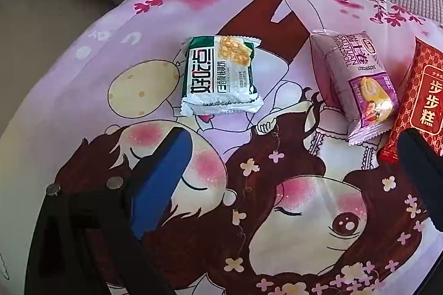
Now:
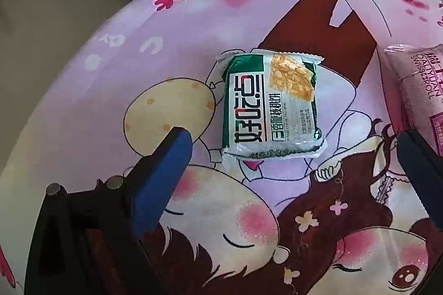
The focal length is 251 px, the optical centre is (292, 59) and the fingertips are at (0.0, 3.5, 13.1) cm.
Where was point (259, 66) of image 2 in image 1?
[211, 43]
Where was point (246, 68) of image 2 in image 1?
[201, 44]
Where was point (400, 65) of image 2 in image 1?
[323, 44]
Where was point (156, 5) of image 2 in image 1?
[136, 10]
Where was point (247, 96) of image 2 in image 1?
[202, 63]
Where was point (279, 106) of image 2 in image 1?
[224, 69]
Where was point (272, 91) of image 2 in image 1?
[219, 60]
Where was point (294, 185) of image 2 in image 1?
[239, 136]
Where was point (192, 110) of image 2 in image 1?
[161, 81]
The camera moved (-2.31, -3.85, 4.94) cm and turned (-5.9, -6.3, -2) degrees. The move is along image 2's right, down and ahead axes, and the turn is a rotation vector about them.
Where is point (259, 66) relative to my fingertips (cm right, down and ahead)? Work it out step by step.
In image 1: (211, 43)
Lens distortion: small
With the camera's turn undone = (211, 43) rotated by (5.9, 6.3, 2) degrees = (241, 15)
Disparity in y = 15 - 66 = -51 px
Pixels from centre = 15 - 59 = -44 px
Depth = (focal length * move down - pixels from centre * move ahead) / disparity = (251 * (-3.85) - (-44) * 4.94) / (-51) = (-966.35 - (-217.36)) / (-51) = -748.99 / (-51) = 14.7 cm
Right of the camera = (x - centre x) * depth / focal length = (259 - 292) * 14.7 / 251 = -1.9 cm
Down from the camera = (y - centre y) * depth / focal length = (66 - 59) * 14.7 / 251 = 0.4 cm
Offset = (right, down, depth) - fingertips = (-1.9, 0.4, 14.7) - (0.0, 3.5, 13.1) = (-1.9, -3.1, 1.6) cm
Between the fingers? no
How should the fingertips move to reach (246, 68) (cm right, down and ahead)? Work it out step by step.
In image 1: (201, 44)
Lens distortion: small
With the camera's turn undone = (201, 44) rotated by (5.9, 6.3, 2) degrees = (231, 16)
Disparity in y = 16 - 68 = -52 px
Pixels from centre = 16 - 59 = -43 px
Depth = (focal length * move down - pixels from centre * move ahead) / disparity = (251 * (-3.85) - (-43) * 4.94) / (-52) = (-966.35 - (-212.42)) / (-52) = -753.93 / (-52) = 14.5 cm
Right of the camera = (x - centre x) * depth / focal length = (246 - 292) * 14.5 / 251 = -2.7 cm
Down from the camera = (y - centre y) * depth / focal length = (68 - 59) * 14.5 / 251 = 0.5 cm
Offset = (right, down, depth) - fingertips = (-2.7, 0.5, 14.5) - (0.0, 3.5, 13.1) = (-2.7, -3.0, 1.4) cm
Between the fingers? no
